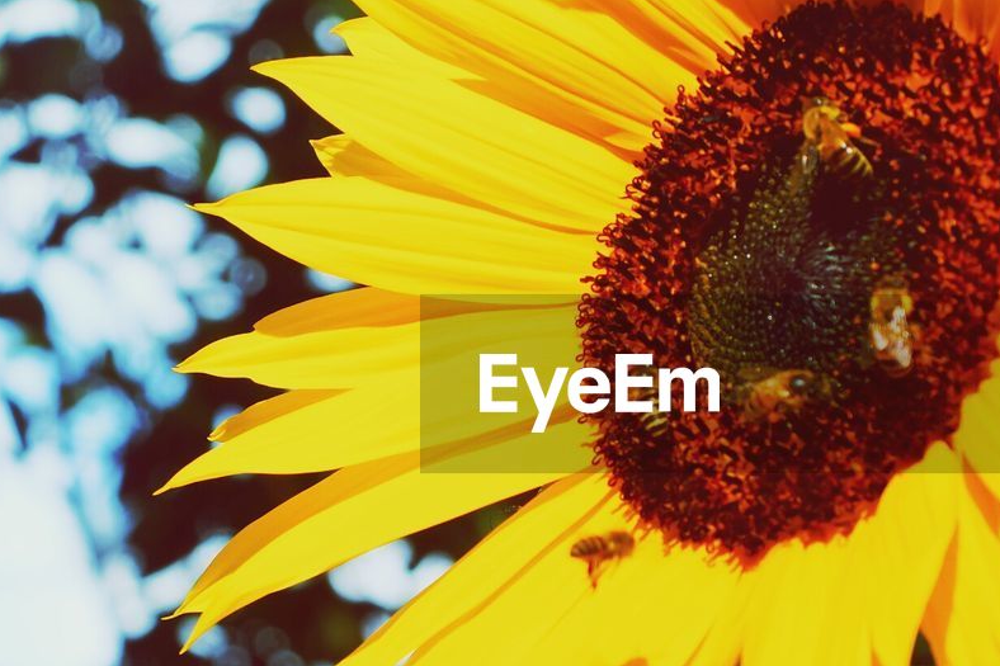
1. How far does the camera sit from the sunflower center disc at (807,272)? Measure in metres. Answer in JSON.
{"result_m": 0.697}
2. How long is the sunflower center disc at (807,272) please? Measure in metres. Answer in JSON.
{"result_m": 0.133}
